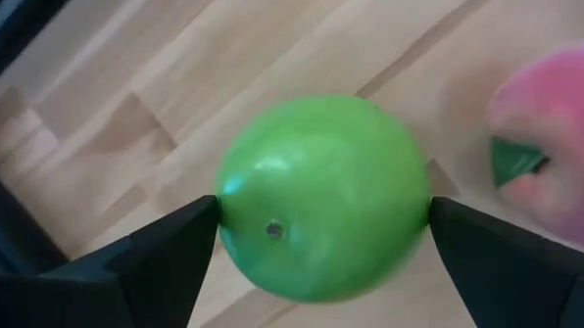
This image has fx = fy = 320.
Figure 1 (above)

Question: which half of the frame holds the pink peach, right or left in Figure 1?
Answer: Right

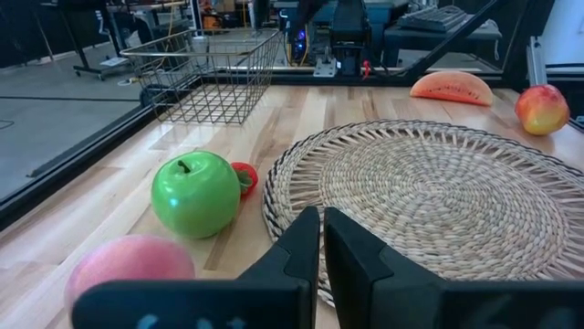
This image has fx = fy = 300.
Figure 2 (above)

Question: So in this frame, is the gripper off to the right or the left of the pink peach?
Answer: Right

